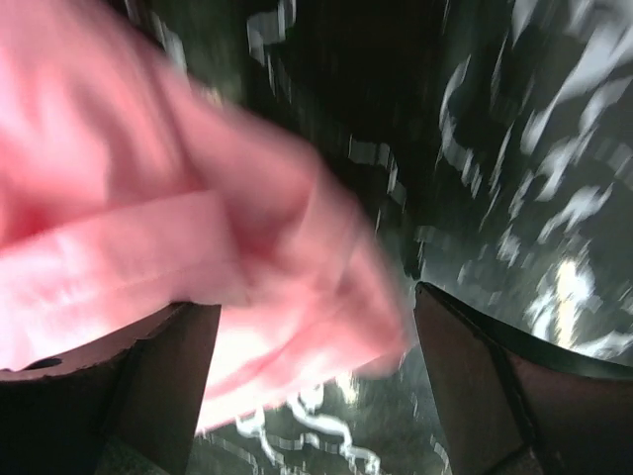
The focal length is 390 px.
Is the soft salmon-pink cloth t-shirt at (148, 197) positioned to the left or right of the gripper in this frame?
Left
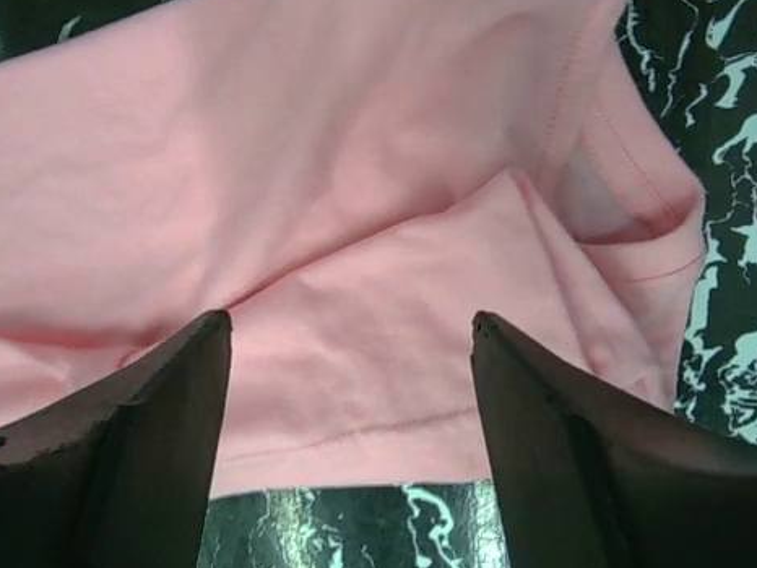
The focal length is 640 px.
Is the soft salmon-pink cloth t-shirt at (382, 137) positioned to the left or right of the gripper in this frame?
Right
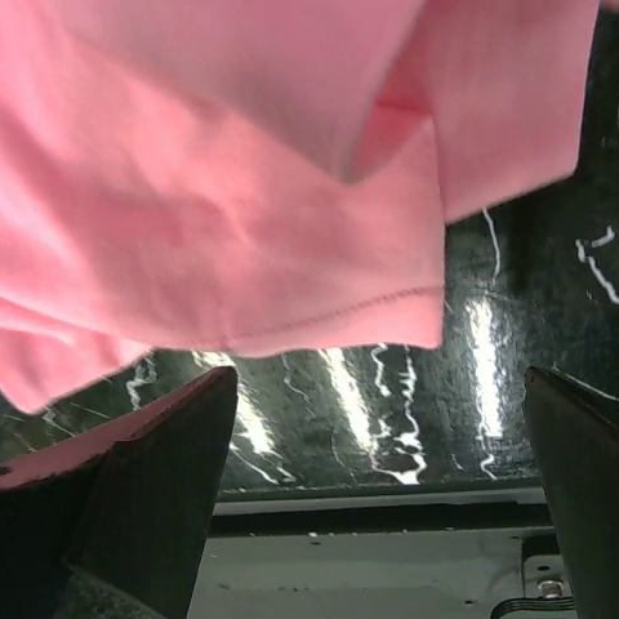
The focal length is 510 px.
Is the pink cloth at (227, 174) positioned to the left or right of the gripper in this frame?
Left
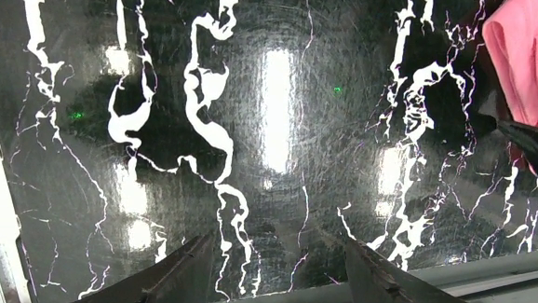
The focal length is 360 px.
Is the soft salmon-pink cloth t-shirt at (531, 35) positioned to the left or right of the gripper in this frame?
Right
